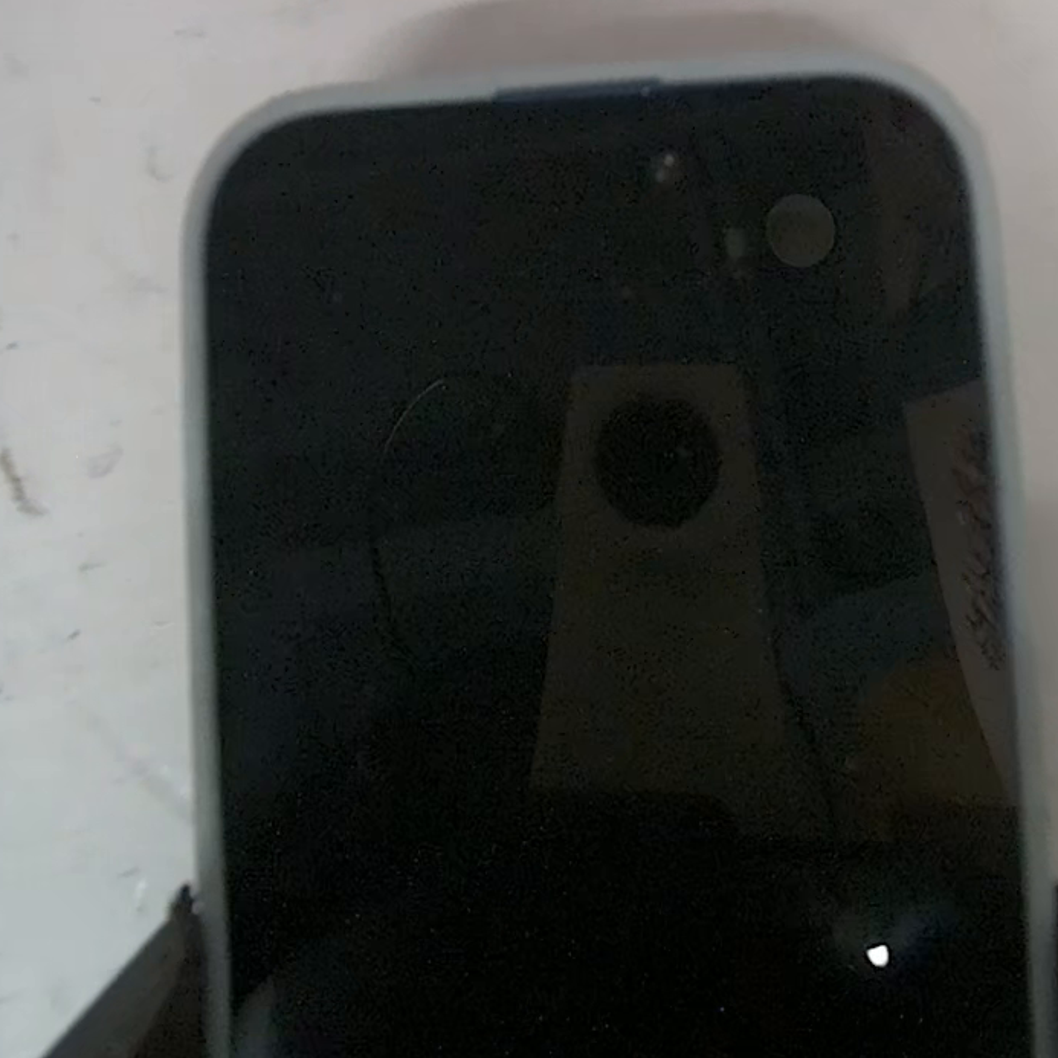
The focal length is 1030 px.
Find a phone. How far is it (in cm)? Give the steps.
Location: (632, 913)
Edge pixels: (195, 703), (1013, 679)
Size in the image = sqrt((1013 - 195)^2 + (703 - 679)^2) = 818 px
True size: about 7.2 cm
Distance from the camera = focal length * true size / size in the image = 1030 * 7.2 / 818 = 9.1 cm
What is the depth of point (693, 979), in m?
0.089
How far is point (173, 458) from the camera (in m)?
0.118
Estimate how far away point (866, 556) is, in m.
0.091
